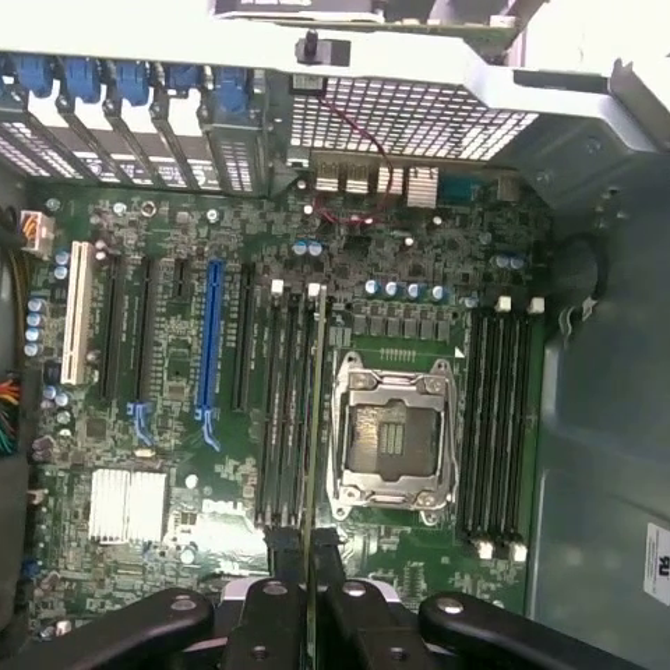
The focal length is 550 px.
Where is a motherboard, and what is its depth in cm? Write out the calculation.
Position in the image: (253, 366)
Edges: (36, 411), (537, 403)
Size in pixels = √((537 − 36)² + (411 − 403)²) = 501 px
True size ≈ 31.0 cm
Depth = focal length × true size / size in pixels = 550 × 31.0 / 501 = 34.0 cm
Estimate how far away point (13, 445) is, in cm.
31.6
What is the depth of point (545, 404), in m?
0.338
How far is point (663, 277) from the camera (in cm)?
23.6
